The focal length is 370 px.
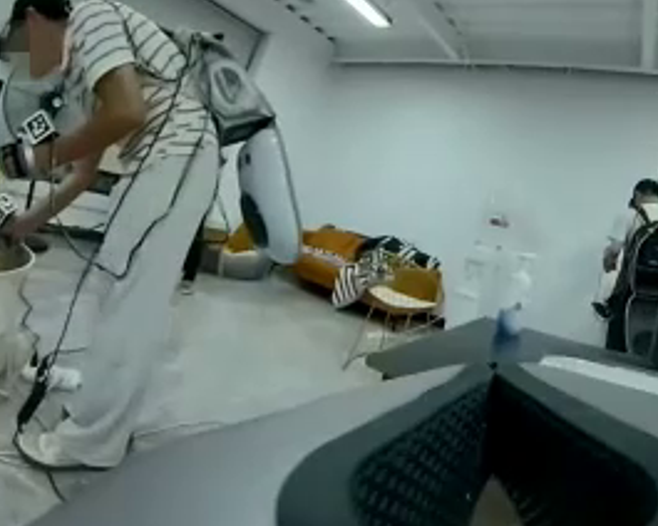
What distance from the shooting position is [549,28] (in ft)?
8.04

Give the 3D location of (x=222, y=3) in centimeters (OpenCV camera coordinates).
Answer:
(-134.9, -263.8, 362.0)

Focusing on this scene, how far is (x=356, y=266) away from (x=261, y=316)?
0.99m

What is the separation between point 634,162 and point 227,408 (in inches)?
132.30

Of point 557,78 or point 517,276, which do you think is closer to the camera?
point 517,276

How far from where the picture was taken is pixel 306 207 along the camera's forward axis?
16.271 feet

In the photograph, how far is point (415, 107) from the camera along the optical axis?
3.89 metres

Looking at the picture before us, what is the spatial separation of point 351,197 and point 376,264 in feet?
4.02

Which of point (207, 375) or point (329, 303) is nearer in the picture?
point (207, 375)

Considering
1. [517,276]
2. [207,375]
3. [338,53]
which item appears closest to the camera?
[517,276]

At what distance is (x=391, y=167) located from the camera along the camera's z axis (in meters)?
4.09

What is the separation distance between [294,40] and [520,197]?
131.02 inches

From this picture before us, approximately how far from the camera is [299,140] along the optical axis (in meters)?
4.79

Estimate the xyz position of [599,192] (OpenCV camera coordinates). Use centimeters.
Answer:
(227.5, -53.9, 258.4)

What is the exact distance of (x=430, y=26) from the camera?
2.94m

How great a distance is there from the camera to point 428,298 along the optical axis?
3488mm

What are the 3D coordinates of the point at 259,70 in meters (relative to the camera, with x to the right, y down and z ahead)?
(-0.919, -2.138, 4.155)

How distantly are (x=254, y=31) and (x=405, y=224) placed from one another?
2.89 m

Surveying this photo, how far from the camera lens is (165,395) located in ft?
5.56

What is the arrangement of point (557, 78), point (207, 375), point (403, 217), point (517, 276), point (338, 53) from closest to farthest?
1. point (517, 276)
2. point (207, 375)
3. point (557, 78)
4. point (403, 217)
5. point (338, 53)

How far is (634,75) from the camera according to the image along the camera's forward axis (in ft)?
7.44

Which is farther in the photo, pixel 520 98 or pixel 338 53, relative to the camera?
pixel 338 53

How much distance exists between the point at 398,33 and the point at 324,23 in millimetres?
996
